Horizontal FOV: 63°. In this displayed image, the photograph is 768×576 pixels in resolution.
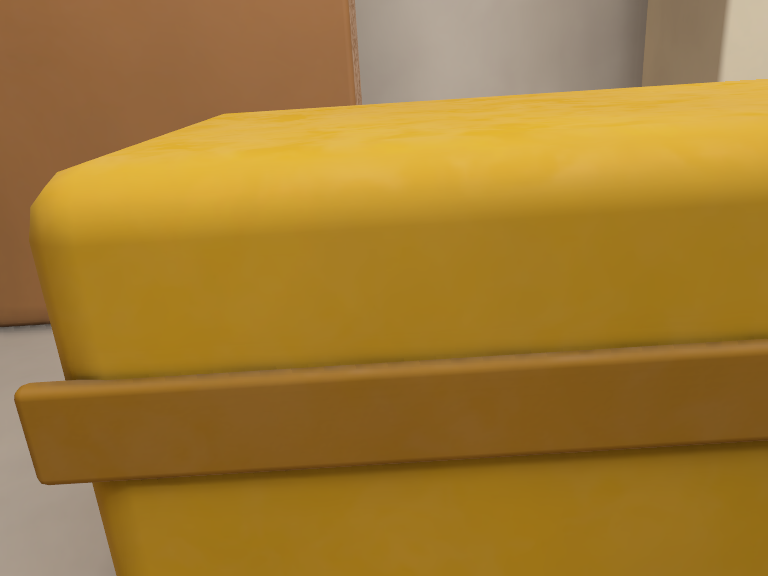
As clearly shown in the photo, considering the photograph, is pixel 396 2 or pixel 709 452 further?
pixel 396 2

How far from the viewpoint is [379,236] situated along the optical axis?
25.3 cm

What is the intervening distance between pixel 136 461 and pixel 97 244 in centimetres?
9.9

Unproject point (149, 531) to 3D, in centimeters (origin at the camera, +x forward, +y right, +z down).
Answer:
(30.0, -11.2, 11.6)

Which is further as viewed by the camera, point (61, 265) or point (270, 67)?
point (270, 67)

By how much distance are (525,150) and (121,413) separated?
204mm

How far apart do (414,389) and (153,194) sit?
134mm

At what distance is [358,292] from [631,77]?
1.610 m

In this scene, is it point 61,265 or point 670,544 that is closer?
point 61,265

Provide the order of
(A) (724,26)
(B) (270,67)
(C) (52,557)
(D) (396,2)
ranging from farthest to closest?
(D) (396,2) > (A) (724,26) > (B) (270,67) > (C) (52,557)

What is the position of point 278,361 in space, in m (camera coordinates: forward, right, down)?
(0.271, -0.045, 0.032)

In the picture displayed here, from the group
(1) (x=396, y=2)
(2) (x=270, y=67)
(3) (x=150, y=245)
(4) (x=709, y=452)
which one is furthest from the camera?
(1) (x=396, y=2)

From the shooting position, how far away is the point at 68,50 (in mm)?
932

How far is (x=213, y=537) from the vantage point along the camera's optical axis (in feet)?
0.990

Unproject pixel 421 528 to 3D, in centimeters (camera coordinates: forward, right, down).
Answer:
(30.2, 1.8, 11.6)

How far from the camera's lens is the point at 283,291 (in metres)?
0.260

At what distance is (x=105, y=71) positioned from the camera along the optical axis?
94.3cm

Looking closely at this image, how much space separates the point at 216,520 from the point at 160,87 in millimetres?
816

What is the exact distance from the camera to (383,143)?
0.268 meters

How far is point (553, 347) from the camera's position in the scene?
27.1cm

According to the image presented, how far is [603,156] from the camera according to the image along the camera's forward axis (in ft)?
0.831

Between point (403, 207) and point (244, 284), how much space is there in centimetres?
7.2

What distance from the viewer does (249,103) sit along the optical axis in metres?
0.962
